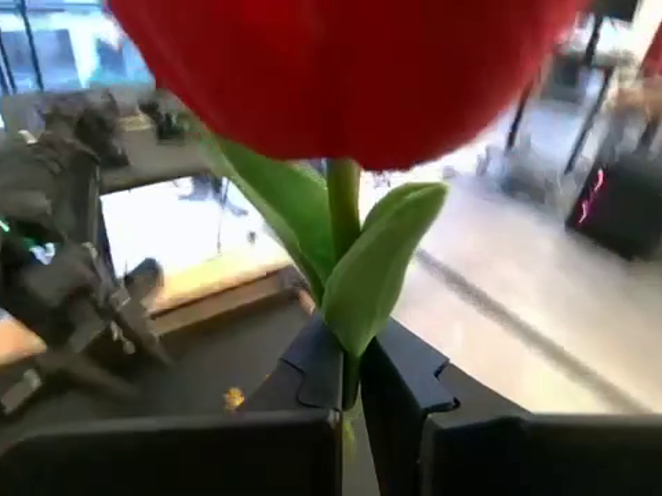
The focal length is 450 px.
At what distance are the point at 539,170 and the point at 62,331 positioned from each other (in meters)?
3.712

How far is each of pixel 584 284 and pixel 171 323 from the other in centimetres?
246.7

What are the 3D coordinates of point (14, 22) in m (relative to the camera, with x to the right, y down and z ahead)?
(-1.911, -1.360, 2.637)

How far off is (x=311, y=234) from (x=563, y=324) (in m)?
2.483

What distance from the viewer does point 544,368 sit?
200.4 cm

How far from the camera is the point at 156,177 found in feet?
3.042

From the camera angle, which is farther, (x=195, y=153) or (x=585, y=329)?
(x=585, y=329)

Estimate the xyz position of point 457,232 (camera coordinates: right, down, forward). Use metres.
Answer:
(0.795, -0.100, 2.867)

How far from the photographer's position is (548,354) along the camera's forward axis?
2078 mm

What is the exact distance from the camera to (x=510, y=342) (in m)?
2.118

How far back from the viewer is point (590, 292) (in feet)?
8.192

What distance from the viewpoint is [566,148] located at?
369.8 centimetres

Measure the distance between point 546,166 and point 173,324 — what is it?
353.6cm

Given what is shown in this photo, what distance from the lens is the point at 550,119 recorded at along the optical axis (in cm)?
397.7

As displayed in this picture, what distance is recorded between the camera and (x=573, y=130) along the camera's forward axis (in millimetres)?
3804

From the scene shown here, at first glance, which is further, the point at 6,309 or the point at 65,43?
the point at 65,43

